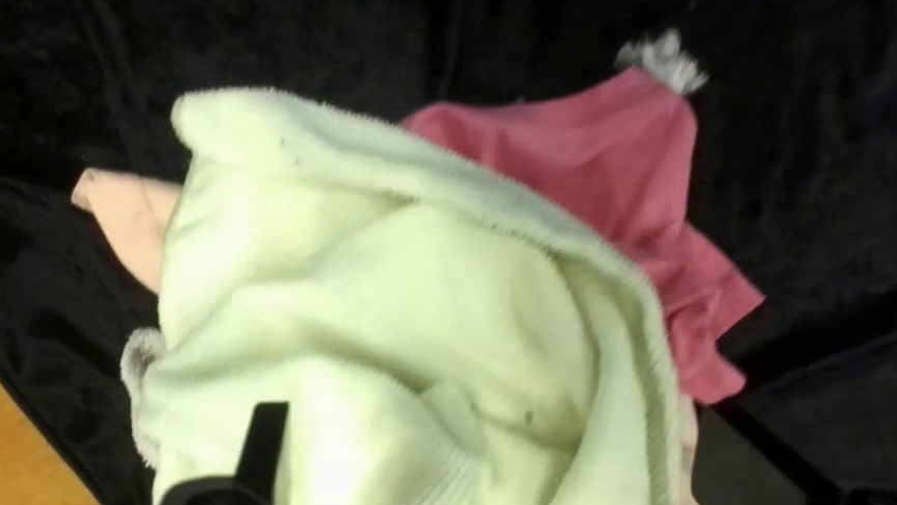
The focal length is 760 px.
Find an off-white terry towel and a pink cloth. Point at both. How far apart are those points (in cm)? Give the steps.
Off-white terry towel: pixel (392, 295), depth ≈ 25.2 cm
Pink cloth: pixel (595, 146), depth ≈ 31.6 cm
Offset across the image ≈ 10.9 cm
Depth offset = 31.6 - 25.2 = 6.4 cm
Total distance = sqrt(offset across the image^2 + depth offset^2) = sqrt(10.9^2 + 6.4^2) = 12.6 cm
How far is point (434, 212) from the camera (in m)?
0.252
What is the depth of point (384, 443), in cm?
23.3
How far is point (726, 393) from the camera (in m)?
0.340
